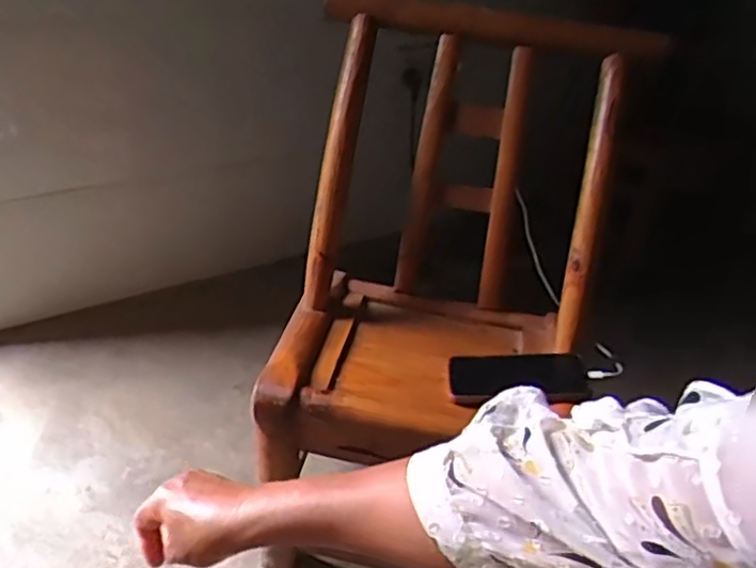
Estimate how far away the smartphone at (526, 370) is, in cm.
85.5
